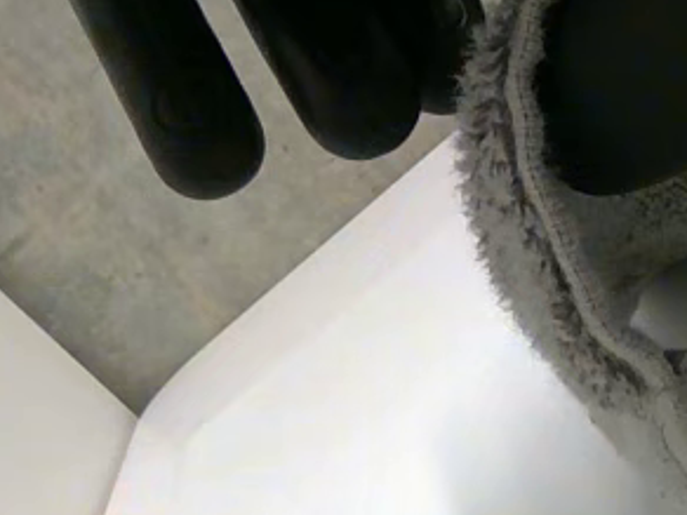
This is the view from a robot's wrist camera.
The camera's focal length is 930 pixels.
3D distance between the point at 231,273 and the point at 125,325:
81mm.
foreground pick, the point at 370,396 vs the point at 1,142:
The point at 370,396.
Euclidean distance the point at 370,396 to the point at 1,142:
370mm.
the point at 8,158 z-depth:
633mm.
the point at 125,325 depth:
670mm.
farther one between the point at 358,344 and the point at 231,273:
The point at 231,273.
